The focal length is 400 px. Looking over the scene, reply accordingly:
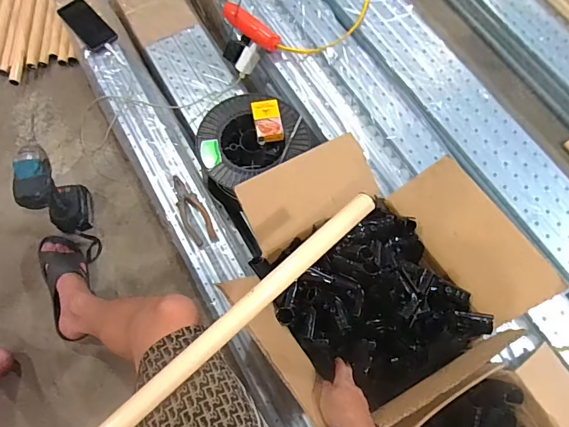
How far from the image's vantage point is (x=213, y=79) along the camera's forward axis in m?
1.069

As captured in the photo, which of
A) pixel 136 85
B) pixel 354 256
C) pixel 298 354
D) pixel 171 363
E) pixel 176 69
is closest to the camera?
pixel 171 363

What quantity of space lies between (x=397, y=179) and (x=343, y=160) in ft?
0.616

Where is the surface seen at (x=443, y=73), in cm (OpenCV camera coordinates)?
(40.8, -35.5, 110.3)

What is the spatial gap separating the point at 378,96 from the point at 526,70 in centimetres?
44.4

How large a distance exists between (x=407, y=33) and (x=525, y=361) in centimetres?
86.6

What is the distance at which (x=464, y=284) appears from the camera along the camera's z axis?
731 mm

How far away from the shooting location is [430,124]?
1.037 m

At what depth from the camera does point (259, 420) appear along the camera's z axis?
0.459 m

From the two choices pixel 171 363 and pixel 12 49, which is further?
pixel 12 49

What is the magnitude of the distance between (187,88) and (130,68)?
14.2cm

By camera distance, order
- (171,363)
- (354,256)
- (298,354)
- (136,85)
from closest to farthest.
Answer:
(171,363) → (298,354) → (354,256) → (136,85)

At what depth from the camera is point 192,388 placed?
0.438 m

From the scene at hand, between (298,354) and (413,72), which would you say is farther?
(413,72)

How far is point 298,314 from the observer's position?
681 millimetres

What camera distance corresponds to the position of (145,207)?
97.8 centimetres

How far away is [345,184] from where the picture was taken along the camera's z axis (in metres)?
0.775

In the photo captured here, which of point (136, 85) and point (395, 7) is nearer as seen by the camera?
point (136, 85)

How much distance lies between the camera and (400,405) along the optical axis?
2.035 ft

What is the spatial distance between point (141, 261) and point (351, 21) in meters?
0.857

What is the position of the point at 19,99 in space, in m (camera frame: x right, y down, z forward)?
(-0.751, -0.320, 1.108)

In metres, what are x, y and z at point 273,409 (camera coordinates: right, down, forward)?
(-0.020, 0.356, 0.694)

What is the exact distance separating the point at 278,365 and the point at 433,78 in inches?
34.36
